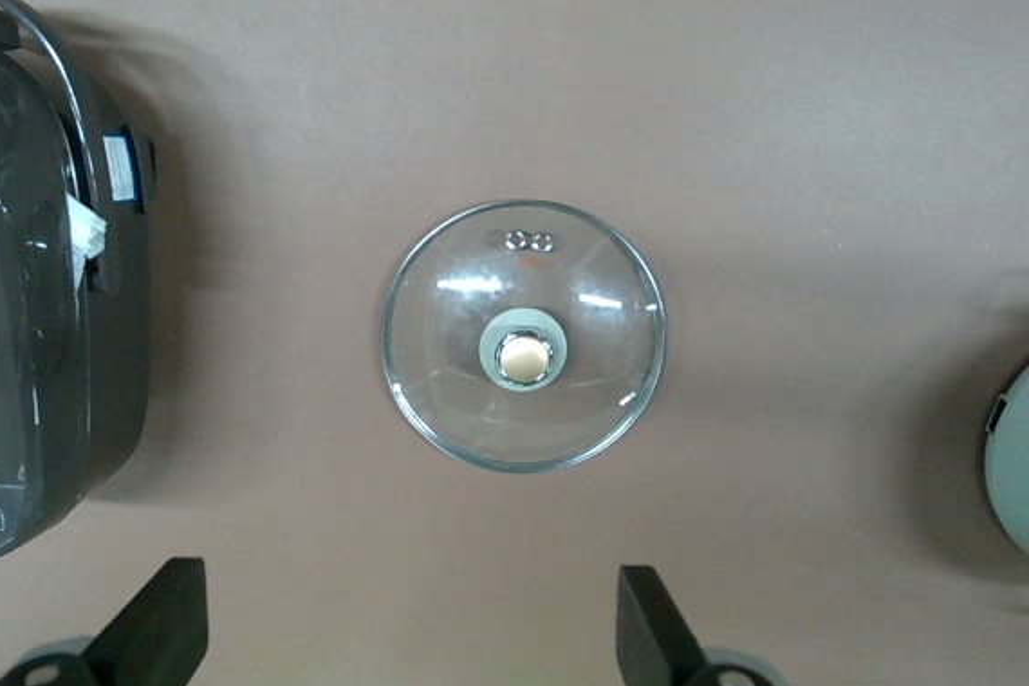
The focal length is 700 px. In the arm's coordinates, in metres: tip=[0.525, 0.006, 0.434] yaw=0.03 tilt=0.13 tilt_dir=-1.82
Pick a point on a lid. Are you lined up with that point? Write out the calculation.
Lid: pixel (526, 311)
Where the gripper would land: (463, 301)
Error right in the image ≈ 0.051 m
Error up in the image ≈ -0.005 m
Image right, in the arm's axes = (cos(yaw), sin(yaw)) = (cos(0.03), sin(0.03)) = (1.000, 0.030)
Image up, in the arm's axes = (-sin(yaw), cos(yaw)) = (-0.030, 1.000)
Move = error right · image right + error up · image up = 0.051 · (1.000, 0.030) + (-0.005) · (-0.030, 1.000) = (0.051, -0.003) m
Target = tip + move = (0.525, 0.006) + (0.051, -0.003) = (0.576, 0.003) m
Length of the move = √(0.051² + (-0.003)²) = 0.051 m
Lined up (within 0.02 m)? 0.051 ≥ 0.02, so no
